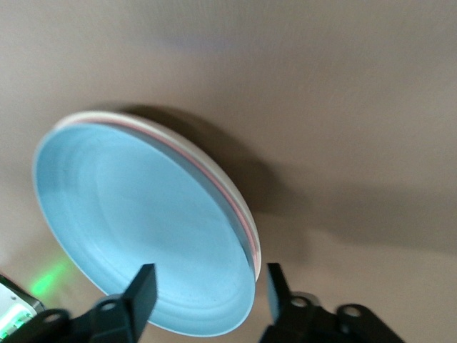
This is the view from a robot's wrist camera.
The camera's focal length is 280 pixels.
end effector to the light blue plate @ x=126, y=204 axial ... 3 in
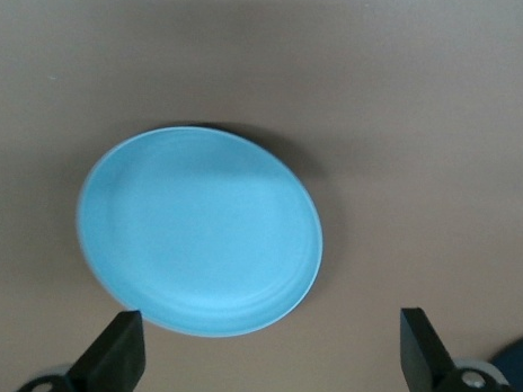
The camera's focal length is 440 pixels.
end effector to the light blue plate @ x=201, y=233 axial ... 8 in
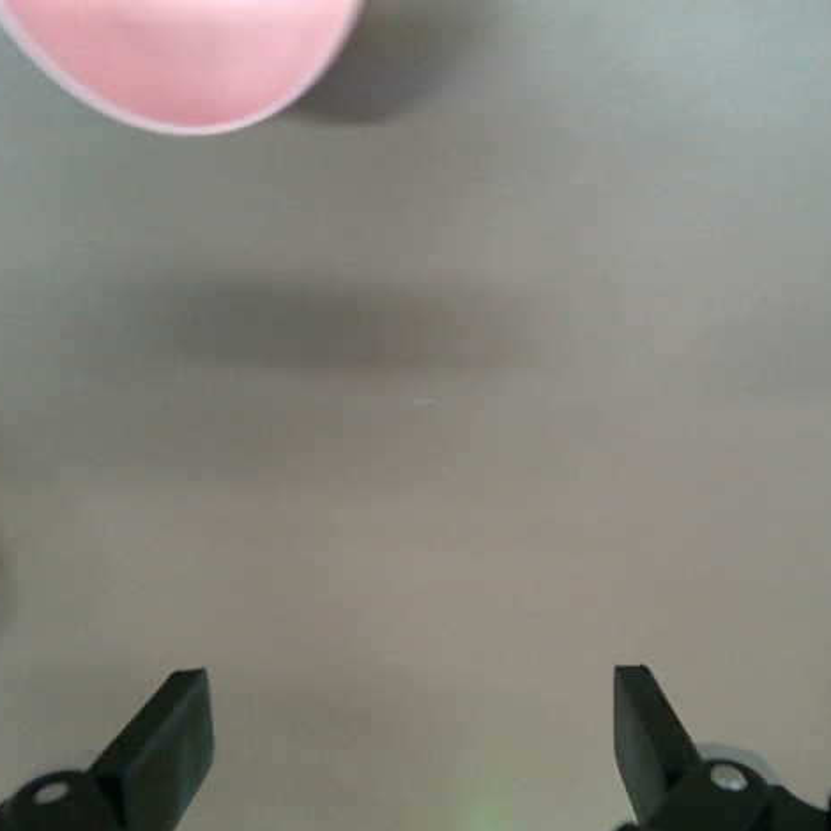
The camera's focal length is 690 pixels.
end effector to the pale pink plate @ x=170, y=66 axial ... 5 in
